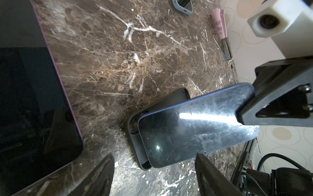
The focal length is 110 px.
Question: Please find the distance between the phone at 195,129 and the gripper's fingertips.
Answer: Straight-line range from the fingertips to the phone at 195,129: 6.6 centimetres.

